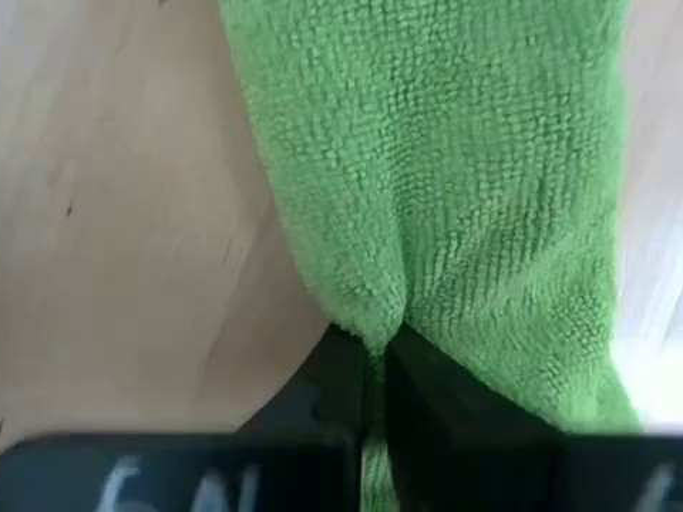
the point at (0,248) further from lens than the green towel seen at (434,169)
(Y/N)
N
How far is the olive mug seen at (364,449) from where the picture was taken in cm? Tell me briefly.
I can't find the olive mug in this picture.
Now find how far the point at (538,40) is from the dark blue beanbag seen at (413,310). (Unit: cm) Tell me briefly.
I'd need a view that shows the dark blue beanbag, and this one doesn't.
